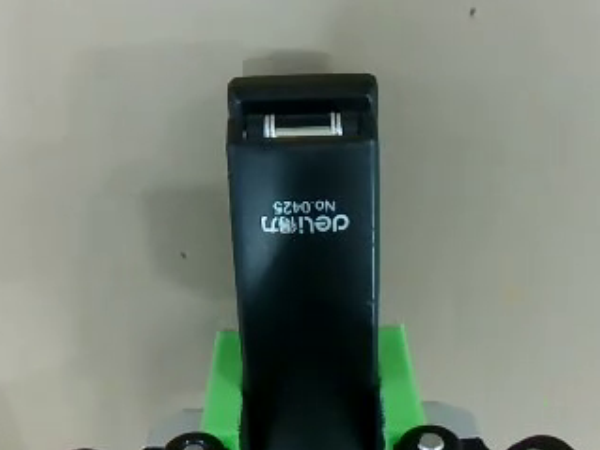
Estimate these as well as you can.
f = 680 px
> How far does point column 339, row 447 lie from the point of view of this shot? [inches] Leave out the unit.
5.2
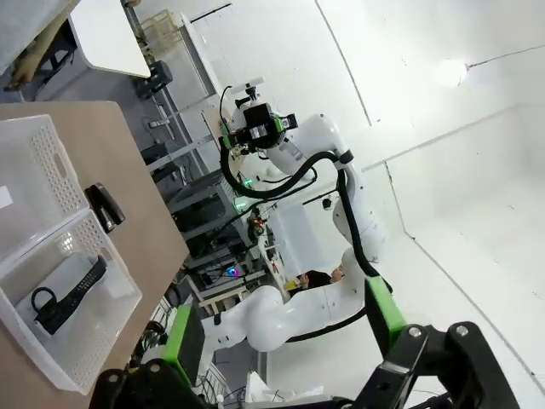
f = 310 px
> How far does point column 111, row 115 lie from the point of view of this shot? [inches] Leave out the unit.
34.1
